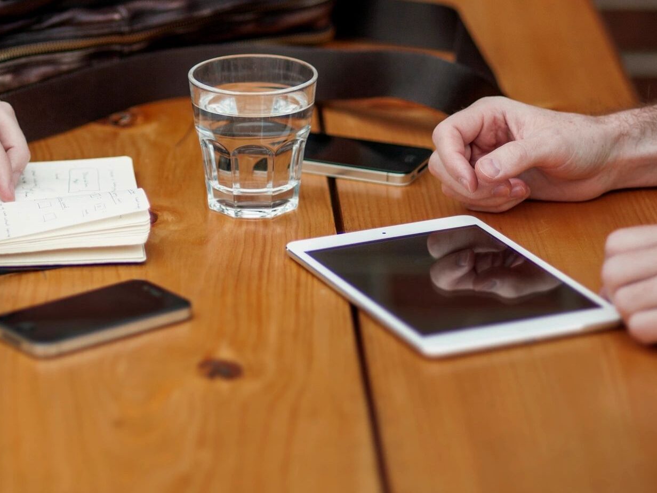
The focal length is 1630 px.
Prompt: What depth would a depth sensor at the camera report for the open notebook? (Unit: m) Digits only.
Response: 1.055

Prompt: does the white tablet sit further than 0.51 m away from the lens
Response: Yes.

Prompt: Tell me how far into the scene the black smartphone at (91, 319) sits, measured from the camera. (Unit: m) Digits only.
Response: 0.967

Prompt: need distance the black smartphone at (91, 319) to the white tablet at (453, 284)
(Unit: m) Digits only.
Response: 0.227

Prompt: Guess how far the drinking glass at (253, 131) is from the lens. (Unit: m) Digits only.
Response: 1.107

